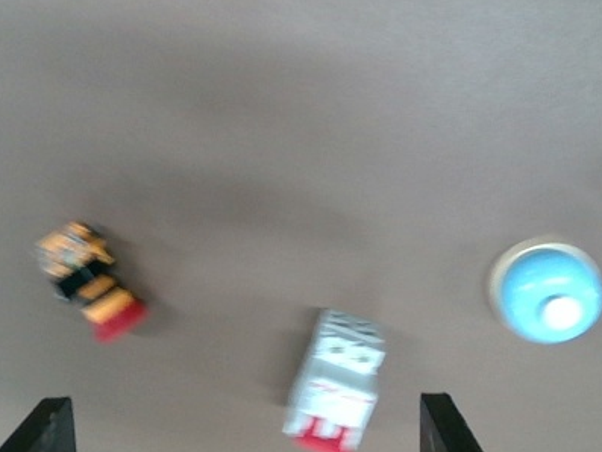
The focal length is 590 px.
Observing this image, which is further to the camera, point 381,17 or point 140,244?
point 140,244

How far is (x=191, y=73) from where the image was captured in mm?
360

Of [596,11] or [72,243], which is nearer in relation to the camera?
[596,11]

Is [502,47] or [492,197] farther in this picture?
[492,197]

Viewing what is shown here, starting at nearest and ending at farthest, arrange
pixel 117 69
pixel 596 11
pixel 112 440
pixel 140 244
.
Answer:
pixel 596 11 < pixel 117 69 < pixel 140 244 < pixel 112 440

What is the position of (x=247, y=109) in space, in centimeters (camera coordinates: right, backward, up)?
(-3.3, -36.5, 7.3)

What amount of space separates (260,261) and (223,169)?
2.63 inches

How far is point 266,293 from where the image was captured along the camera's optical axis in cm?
40.1

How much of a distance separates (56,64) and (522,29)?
11.30 inches

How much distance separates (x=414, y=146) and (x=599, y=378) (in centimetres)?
20.1

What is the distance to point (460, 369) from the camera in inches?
16.02

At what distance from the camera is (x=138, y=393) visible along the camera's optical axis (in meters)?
0.43

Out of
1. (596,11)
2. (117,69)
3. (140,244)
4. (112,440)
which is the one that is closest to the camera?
(596,11)

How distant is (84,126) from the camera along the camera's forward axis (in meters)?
0.38

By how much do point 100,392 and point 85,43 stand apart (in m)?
0.25

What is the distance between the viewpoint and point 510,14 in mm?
336

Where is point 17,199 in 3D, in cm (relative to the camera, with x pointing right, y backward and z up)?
(-19.4, -39.5, 1.8)

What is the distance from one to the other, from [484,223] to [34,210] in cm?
30.0

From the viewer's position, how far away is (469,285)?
1.275 ft

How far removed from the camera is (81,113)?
0.37 m

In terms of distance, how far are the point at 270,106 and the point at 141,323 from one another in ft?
0.58

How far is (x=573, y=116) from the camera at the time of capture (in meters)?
0.35

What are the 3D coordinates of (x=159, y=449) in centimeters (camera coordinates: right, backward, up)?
(-10.6, -44.6, -16.7)
